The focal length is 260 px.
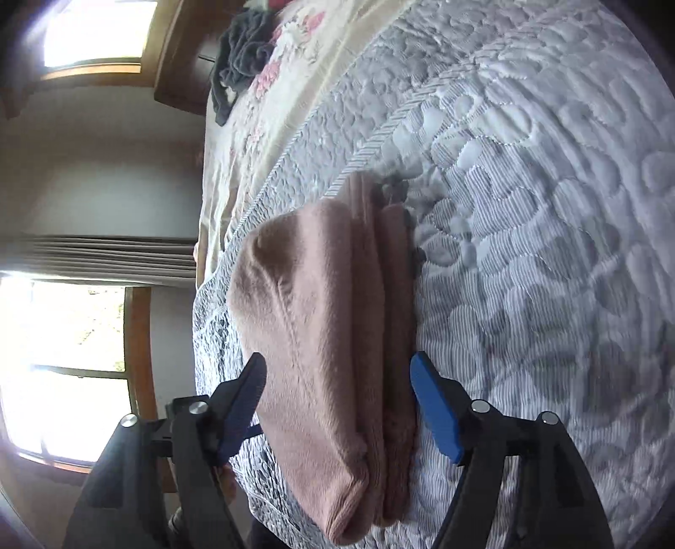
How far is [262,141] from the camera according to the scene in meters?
0.522

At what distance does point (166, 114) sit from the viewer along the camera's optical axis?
129.4 centimetres

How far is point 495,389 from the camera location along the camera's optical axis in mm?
102

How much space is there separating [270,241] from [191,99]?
6.162 feet

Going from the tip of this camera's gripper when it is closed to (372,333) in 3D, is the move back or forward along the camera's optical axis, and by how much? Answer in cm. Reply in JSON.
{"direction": "forward", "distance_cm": 2.2}

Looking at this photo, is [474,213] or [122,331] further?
[122,331]

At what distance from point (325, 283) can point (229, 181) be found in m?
0.694

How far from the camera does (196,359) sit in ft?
3.221

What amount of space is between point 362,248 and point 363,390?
0.288ft

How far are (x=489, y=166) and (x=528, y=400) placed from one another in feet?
0.370

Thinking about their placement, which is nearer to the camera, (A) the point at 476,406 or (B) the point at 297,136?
(A) the point at 476,406

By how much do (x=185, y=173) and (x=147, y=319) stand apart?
1.175 metres

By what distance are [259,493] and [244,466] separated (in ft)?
0.281

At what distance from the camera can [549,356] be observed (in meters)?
0.080

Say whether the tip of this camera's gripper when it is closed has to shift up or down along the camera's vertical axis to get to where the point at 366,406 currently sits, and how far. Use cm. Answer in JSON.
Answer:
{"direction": "down", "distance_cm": 3.4}

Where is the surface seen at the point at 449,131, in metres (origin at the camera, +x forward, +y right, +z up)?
(0.119, 0.065, 0.090)

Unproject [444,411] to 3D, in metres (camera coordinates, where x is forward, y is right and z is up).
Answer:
(0.072, 0.035, -0.040)

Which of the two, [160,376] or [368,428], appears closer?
[368,428]

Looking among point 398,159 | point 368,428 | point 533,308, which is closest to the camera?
point 533,308

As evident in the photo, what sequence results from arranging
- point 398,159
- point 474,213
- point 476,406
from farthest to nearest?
point 398,159, point 474,213, point 476,406

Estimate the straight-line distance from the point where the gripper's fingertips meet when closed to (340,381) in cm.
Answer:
2.0

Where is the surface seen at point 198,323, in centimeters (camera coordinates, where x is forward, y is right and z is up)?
(93.4, -56.0, -14.2)

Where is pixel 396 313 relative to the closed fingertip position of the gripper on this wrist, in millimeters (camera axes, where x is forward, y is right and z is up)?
(25, 35, 21)

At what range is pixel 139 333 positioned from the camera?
4.351 feet

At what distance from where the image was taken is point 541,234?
0.277ft

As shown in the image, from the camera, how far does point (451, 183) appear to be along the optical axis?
0.415ft

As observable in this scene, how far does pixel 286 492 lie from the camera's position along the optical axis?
31.1cm
